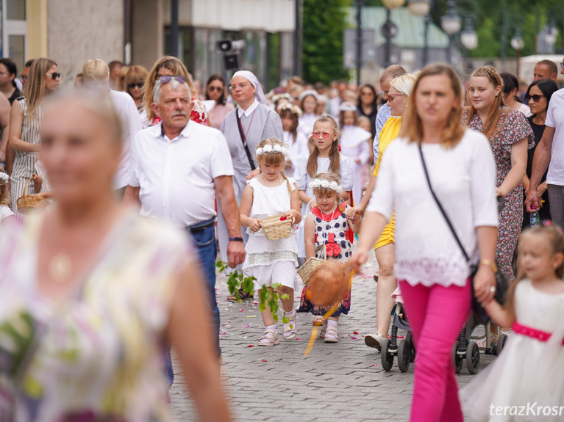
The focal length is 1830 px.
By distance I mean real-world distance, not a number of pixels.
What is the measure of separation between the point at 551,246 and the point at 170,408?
313 centimetres

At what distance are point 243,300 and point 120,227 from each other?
14712mm

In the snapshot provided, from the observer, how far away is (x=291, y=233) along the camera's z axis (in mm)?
16187

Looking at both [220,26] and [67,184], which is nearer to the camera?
[67,184]

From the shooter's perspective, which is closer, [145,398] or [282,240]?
[145,398]

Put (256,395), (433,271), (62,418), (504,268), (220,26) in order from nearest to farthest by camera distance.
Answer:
1. (62,418)
2. (433,271)
3. (256,395)
4. (504,268)
5. (220,26)

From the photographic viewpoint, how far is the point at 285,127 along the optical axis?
27.1 m

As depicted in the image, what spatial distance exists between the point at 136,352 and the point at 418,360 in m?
4.01

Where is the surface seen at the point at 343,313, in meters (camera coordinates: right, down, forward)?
(0.54, 0.91, 16.27)

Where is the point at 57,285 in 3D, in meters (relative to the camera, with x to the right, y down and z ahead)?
(-0.58, 0.19, 4.75)

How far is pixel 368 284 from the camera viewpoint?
22078 millimetres

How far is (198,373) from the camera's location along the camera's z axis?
491cm

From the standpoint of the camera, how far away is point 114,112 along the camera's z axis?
5.04 m

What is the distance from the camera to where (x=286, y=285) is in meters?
15.9

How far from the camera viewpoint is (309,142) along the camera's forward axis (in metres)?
19.5

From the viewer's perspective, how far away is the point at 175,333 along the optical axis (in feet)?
15.9

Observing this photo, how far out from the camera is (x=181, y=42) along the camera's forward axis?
54.7m

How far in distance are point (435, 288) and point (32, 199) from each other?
723 centimetres

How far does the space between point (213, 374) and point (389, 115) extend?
12.1 m

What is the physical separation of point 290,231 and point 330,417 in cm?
491

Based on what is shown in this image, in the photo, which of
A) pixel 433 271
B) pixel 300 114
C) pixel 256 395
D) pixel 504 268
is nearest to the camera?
pixel 433 271

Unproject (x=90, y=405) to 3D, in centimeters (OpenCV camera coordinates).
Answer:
(-49, 50, 471)

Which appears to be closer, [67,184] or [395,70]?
[67,184]
